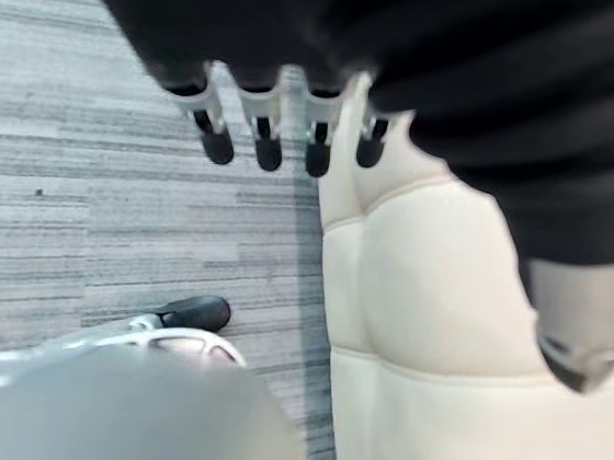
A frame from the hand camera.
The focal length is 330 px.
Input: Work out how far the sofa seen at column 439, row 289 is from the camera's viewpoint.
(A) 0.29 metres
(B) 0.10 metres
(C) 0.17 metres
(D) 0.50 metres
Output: A
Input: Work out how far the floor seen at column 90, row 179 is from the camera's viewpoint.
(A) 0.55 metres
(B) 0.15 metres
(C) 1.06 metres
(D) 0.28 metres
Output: A
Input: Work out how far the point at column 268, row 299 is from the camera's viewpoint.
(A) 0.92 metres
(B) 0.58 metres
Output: B
